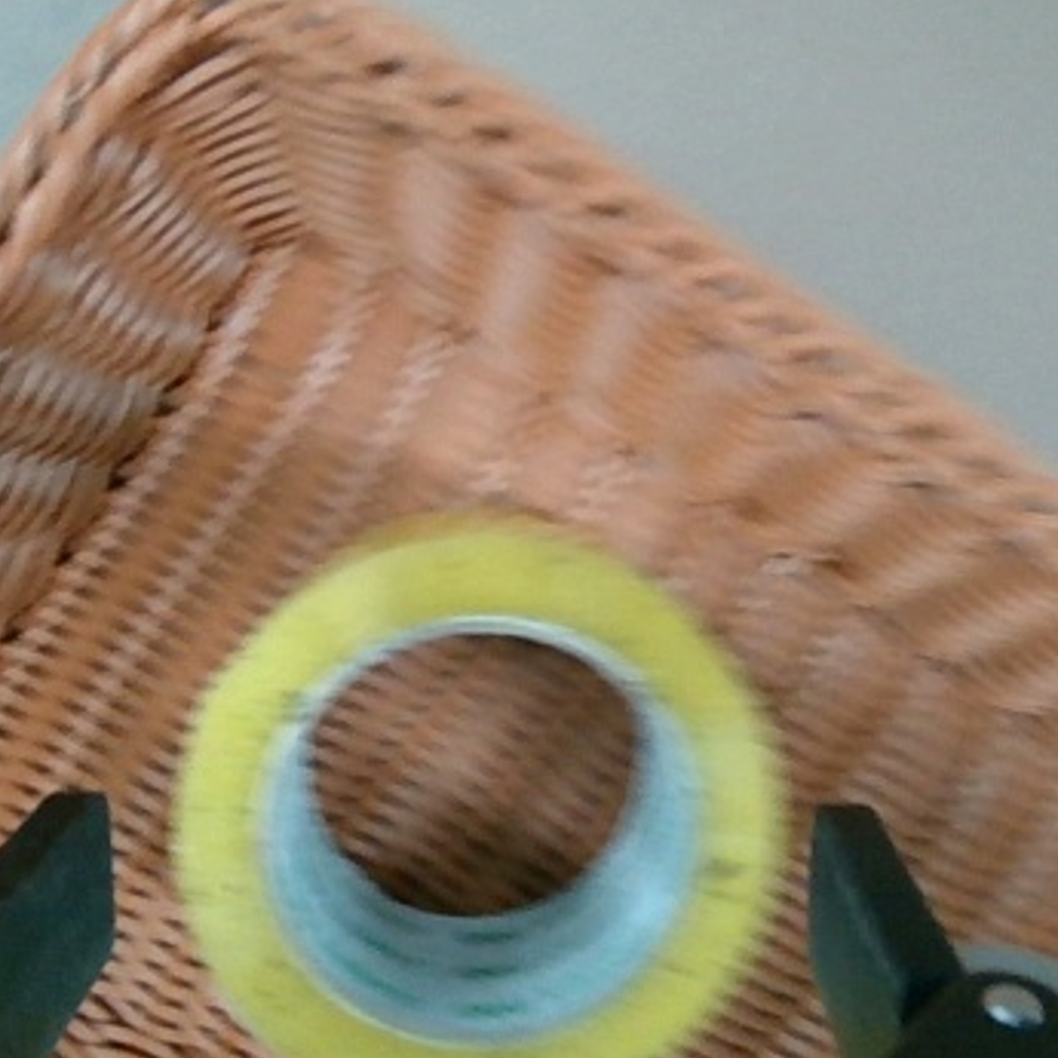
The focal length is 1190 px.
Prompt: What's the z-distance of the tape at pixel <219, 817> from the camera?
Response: 217 mm

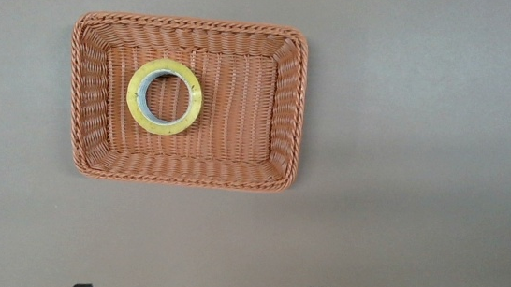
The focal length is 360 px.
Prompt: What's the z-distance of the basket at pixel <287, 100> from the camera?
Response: 560 mm

